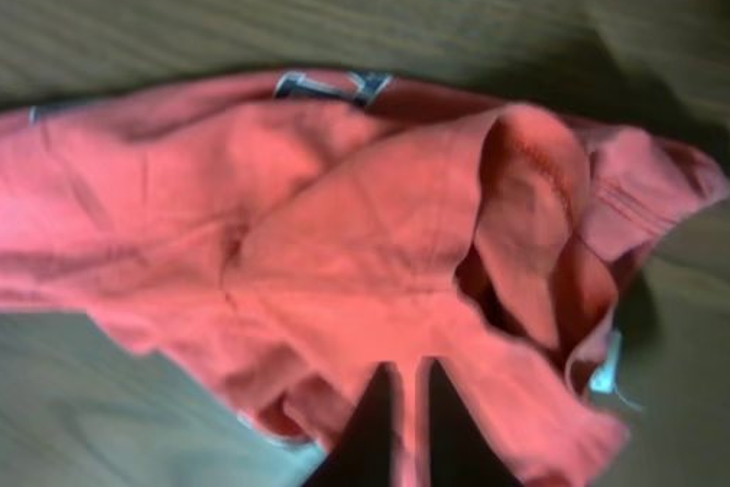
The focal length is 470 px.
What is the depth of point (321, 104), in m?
0.228
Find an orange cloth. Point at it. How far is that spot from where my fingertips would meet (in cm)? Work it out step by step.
Where the fingertips would meet: at (405, 397), depth ≈ 9.5 cm
Orange cloth: at (289, 240), depth ≈ 22.4 cm
Forward = object depth − fingertip depth = 22.4 − 9.5 = 12.9 cm
Right of the fingertips ≈ -5.5 cm
Down from the fingertips ≈ -2.7 cm
Distance = √(forward² + right² + down²) = √(12.9² + (-5.5)² + (-2.7)²) = 14.3 cm
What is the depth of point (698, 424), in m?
0.222
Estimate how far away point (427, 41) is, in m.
0.218
